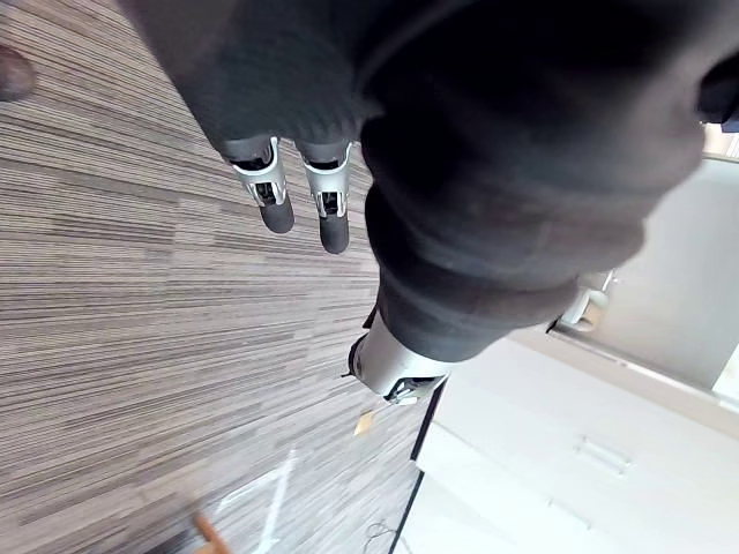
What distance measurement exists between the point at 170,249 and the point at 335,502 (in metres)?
1.72

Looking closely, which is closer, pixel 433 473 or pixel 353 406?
pixel 353 406

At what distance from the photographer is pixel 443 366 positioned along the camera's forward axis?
16.0cm

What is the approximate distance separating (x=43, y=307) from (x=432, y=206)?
75.1cm

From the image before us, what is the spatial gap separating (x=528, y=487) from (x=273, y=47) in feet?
8.54

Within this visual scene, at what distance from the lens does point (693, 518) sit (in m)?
1.73

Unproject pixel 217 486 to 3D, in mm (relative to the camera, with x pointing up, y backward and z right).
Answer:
(-594, -1079, -497)

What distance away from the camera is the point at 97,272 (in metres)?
0.61

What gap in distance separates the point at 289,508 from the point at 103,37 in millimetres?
1637

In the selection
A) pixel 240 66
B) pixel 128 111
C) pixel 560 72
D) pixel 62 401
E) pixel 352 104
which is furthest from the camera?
pixel 62 401

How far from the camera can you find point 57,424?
66.0 cm

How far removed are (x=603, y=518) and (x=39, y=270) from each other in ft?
8.47

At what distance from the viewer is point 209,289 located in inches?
31.41

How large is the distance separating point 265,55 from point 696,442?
2372mm

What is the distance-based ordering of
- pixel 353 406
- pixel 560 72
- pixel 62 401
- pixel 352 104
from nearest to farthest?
1. pixel 560 72
2. pixel 352 104
3. pixel 62 401
4. pixel 353 406

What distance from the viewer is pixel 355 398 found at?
1607mm

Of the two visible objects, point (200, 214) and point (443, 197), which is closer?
point (443, 197)

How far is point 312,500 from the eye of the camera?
1654 mm

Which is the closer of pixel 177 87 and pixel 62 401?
pixel 177 87

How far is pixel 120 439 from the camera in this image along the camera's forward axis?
774 millimetres

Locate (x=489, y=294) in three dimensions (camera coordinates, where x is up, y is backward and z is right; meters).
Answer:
(-0.001, -0.088, 0.027)

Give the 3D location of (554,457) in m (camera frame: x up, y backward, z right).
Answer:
(-0.969, -2.072, 1.011)

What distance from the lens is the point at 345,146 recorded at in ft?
0.44
